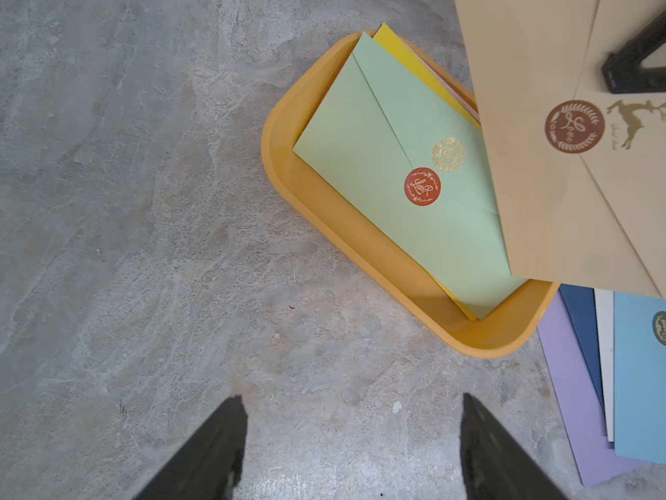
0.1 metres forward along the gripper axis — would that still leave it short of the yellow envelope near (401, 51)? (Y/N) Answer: Y
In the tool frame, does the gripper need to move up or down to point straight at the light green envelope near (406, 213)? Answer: In the tool frame, pointing straight at the light green envelope near (406, 213) requires the gripper to move down.
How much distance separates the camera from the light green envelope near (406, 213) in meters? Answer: The light green envelope near (406, 213) has a depth from the camera of 0.290 metres.
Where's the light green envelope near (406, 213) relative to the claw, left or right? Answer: Relative to the gripper, the light green envelope near (406, 213) is on the right.
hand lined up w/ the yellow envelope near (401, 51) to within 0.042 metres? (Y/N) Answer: N
